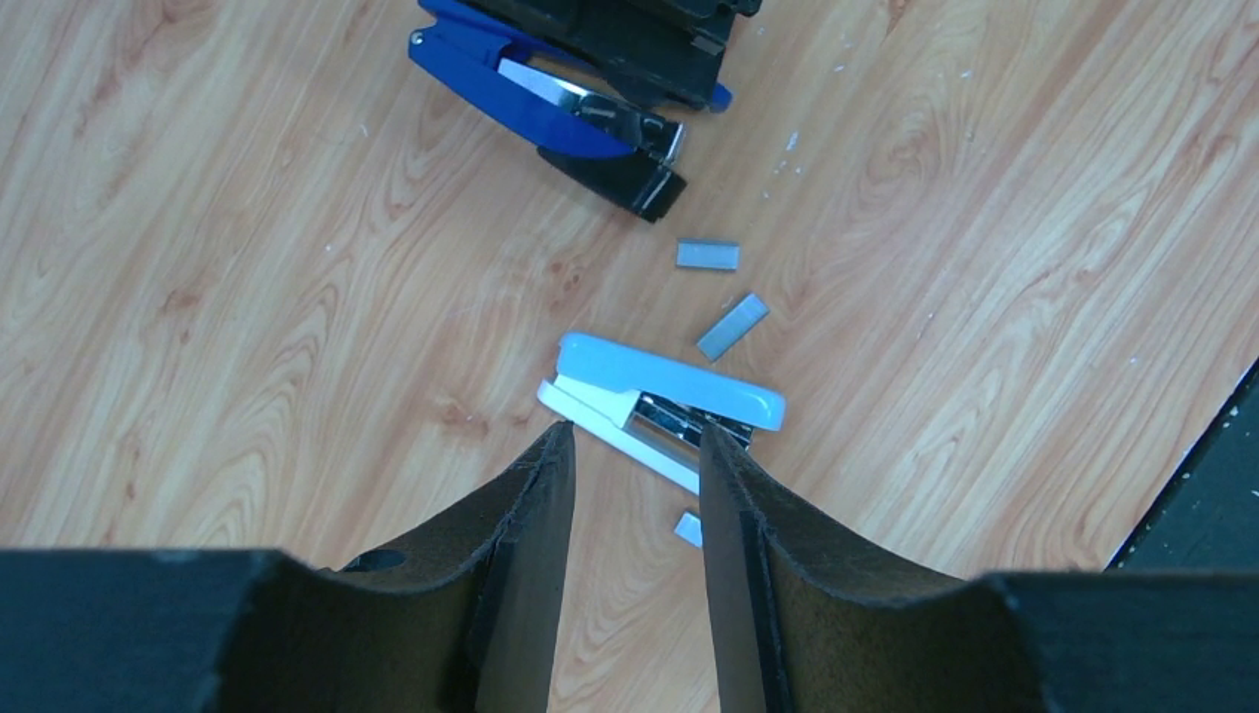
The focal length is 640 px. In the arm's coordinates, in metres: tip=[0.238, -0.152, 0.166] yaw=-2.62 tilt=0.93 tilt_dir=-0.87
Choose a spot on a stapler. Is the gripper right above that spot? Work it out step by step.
Stapler: at (645, 400)
Where the gripper would land: (712, 405)
Error right in the picture ≈ -0.027 m
Error up in the picture ≈ 0.003 m
Picture right, in the arm's axes = (cos(yaw), sin(yaw)) = (cos(-2.62), sin(-2.62)) = (-0.867, -0.498)
Picture up, in the arm's axes = (-sin(yaw), cos(yaw)) = (0.498, -0.867)
Move = error right · picture right + error up · picture up = -0.027 · (-0.867, -0.498) + 0.003 · (0.498, -0.867) = (0.025, 0.011) m
Goal = tip + move = (0.238, -0.152) + (0.025, 0.011) = (0.263, -0.141) m
Length of the move = √(0.025² + 0.011²) = 0.027 m
Lined up (within 0.02 m)? 0.027 ≥ 0.02, so no
